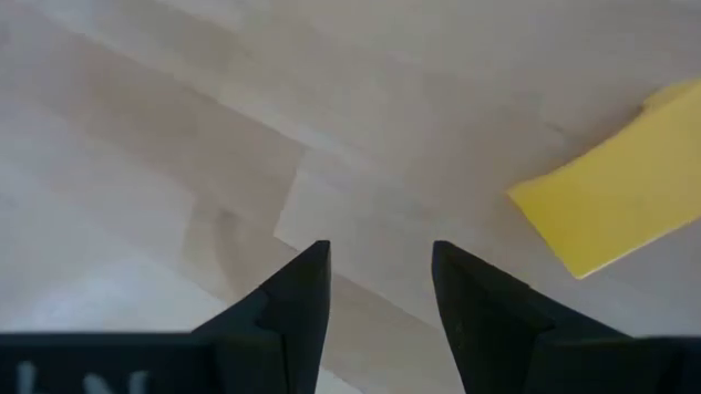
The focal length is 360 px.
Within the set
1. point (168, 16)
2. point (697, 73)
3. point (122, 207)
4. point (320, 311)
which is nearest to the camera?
point (320, 311)

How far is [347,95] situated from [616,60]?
0.10 meters

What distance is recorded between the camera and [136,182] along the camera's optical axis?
0.21m

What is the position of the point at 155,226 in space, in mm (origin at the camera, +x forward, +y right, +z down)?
(206, -112, 17)

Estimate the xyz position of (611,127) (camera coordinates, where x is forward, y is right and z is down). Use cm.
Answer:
(13.2, 9.6, -2.5)

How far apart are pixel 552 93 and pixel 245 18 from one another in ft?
0.46

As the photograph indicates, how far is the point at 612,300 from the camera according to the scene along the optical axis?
0.454ft

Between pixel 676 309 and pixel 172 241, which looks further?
pixel 172 241

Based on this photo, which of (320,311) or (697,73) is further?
(697,73)

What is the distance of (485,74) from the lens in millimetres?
143

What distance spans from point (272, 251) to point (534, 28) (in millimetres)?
150

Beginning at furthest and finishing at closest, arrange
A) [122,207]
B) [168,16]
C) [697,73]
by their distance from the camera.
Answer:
[122,207]
[168,16]
[697,73]

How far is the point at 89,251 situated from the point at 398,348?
0.20 meters

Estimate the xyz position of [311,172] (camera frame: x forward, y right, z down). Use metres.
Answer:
(0.171, -0.018, -0.012)

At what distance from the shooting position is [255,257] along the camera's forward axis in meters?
0.19

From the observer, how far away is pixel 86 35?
8.06 inches

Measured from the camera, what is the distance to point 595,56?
0.13 metres

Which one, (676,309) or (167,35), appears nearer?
(676,309)

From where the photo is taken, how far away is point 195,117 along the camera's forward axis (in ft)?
0.62

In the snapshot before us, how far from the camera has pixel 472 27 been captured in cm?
14.2

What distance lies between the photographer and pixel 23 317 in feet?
0.83

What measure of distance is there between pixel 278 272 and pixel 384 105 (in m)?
0.10

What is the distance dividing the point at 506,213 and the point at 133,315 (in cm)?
22.1
